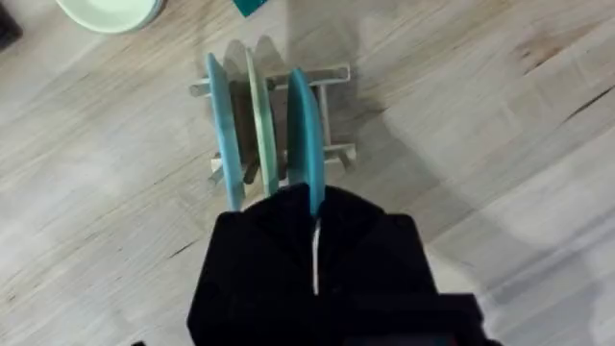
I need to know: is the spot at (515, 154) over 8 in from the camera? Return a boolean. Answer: true
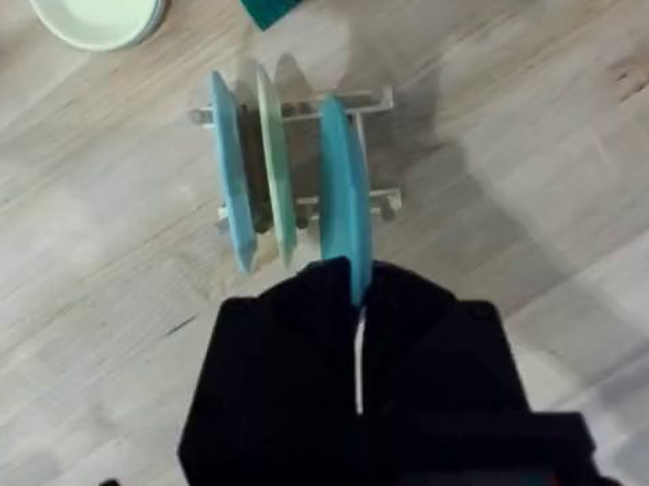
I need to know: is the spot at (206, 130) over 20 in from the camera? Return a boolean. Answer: false
